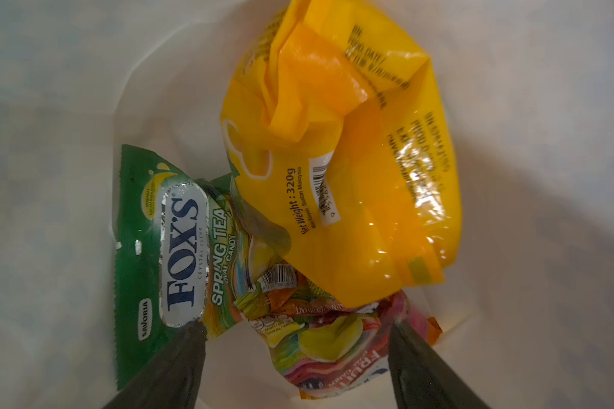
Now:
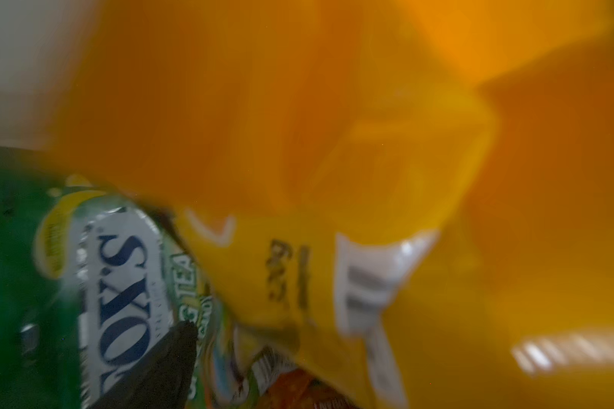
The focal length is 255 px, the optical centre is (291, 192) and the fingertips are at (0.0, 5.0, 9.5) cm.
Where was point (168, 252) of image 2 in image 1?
[212, 208]
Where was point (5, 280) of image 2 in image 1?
[128, 214]
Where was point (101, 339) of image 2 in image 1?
[169, 259]
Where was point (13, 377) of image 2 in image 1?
[130, 267]
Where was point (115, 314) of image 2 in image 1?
[177, 246]
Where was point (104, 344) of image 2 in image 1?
[170, 263]
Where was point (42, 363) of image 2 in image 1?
[142, 264]
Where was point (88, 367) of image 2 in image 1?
[162, 275]
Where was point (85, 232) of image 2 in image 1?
[165, 195]
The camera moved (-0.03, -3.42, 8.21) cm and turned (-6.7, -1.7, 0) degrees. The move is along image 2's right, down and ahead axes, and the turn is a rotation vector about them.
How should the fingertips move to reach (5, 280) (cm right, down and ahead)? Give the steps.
In image 1: (128, 214)
Lens distortion: small
Corrected for the turn = (128, 214) rotated by (6.7, 1.7, 0) degrees = (139, 184)
Parallax in x = 139 - 5 = 134 px
Pixels from centre = 139 - 291 = -152 px
Depth = (focal length * move right - pixels from centre * move ahead) / parallax = (255 * (-0.03) - (-152) * 8.21) / 134 = (-7.65 - (-1247.92)) / 134 = 1240.27 / 134 = 9.3 cm
Right of the camera ≈ -10.5 cm
Down from the camera ≈ 3.0 cm
Offset = (right, down, depth) - fingertips = (-10.5, 3.0, 9.3) - (0.0, 5.0, 9.5) = (-10.5, -2.0, -0.2) cm
Would closing now pinch that exact spot? no
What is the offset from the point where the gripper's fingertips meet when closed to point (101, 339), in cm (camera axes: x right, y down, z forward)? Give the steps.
In image 1: (169, 259)
Lens distortion: small
Corrected for the turn = (169, 259) rotated by (6.7, 1.7, 0) degrees = (181, 227)
Parallax in y = 227 - 339 = -112 px
Pixels from centre = 227 - 192 = 35 px
Depth = (focal length * move down - pixels from centre * move ahead) / parallax = (255 * (-3.42) - 35 * 8.21) / (-112) = (-872.1 - 287.35) / (-112) = -1159.45 / (-112) = 10.4 cm
Right of the camera ≈ -7.8 cm
Down from the camera ≈ 5.6 cm
Offset = (right, down, depth) - fingertips = (-7.8, 5.6, 10.4) - (0.0, 5.0, 9.5) = (-7.8, 0.6, 0.9) cm
Would closing now pinch that exact spot? no
